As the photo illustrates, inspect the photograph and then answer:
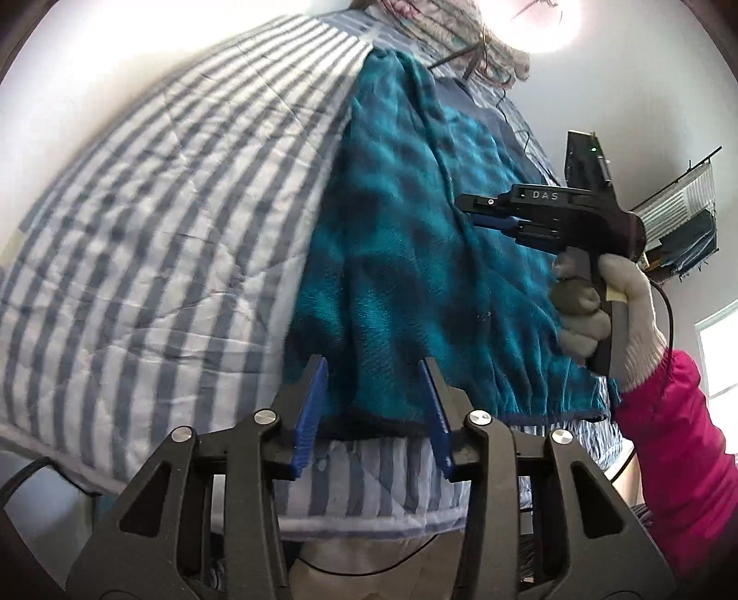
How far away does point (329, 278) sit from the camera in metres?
0.195

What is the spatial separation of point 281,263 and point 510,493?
18.9 centimetres

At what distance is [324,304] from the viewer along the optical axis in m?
0.182

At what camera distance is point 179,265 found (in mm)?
156

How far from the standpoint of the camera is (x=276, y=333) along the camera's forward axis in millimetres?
177

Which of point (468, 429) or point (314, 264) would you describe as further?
point (314, 264)

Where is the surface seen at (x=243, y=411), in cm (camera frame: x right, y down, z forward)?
(-7.5, 6.9, 14.8)

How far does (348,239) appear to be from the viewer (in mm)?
214

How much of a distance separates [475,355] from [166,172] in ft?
0.975

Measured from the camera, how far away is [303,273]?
0.200 m

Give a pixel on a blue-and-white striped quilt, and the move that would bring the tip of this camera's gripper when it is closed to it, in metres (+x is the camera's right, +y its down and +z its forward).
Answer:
[152, 221], offset (-0.153, -0.086, 0.024)

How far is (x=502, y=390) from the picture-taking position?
0.754 feet

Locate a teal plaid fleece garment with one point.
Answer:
(406,258)

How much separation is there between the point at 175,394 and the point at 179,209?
127mm

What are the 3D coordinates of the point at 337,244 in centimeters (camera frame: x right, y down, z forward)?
(-2.4, -3.8, 21.1)

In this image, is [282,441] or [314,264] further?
[314,264]

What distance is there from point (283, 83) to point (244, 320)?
297 mm

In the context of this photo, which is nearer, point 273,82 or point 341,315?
point 341,315

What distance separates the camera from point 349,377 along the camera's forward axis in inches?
6.73
